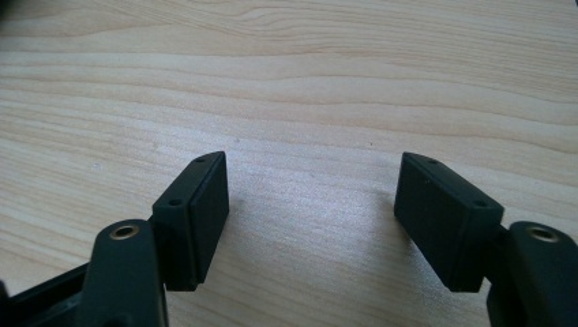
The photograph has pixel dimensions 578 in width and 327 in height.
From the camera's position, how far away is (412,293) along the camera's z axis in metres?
0.094

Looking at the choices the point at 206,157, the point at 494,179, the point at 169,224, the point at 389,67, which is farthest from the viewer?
the point at 389,67

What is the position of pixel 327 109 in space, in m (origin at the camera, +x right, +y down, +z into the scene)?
(0.017, -0.024, 0.129)

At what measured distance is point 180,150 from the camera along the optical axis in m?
0.118

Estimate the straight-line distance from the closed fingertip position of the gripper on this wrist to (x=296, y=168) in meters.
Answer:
0.009

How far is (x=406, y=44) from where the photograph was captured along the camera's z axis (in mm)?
148

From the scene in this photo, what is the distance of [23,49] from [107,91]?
55mm

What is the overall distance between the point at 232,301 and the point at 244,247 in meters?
0.017

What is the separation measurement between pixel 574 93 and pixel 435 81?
6.2 cm

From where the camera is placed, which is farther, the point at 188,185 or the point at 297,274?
the point at 297,274

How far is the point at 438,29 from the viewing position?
15.4 centimetres

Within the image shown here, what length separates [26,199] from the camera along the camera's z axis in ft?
0.355

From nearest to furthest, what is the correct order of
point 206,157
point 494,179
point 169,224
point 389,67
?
point 169,224, point 206,157, point 494,179, point 389,67

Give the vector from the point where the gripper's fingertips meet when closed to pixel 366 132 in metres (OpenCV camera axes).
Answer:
(0.023, -0.021, 0.011)

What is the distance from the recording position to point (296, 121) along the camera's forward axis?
0.125m

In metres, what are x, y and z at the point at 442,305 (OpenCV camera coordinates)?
(0.049, 0.044, 0.092)

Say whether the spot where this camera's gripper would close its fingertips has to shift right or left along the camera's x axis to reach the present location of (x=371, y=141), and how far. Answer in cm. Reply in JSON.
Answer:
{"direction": "right", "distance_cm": 2.5}

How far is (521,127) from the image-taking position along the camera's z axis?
0.125m

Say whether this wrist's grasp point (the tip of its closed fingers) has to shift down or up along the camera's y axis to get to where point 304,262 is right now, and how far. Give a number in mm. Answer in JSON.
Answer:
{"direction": "down", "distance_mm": 24}

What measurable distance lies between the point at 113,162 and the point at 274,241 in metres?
0.071

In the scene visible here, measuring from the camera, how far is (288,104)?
0.130m

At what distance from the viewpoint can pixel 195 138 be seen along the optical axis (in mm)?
121

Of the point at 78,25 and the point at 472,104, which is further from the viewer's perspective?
the point at 78,25

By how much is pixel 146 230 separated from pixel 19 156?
98 millimetres

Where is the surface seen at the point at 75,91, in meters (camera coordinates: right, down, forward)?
(-0.096, -0.033, 0.132)

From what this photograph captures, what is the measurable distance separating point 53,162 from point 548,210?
18.8 centimetres

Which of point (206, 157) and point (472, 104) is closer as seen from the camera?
point (206, 157)
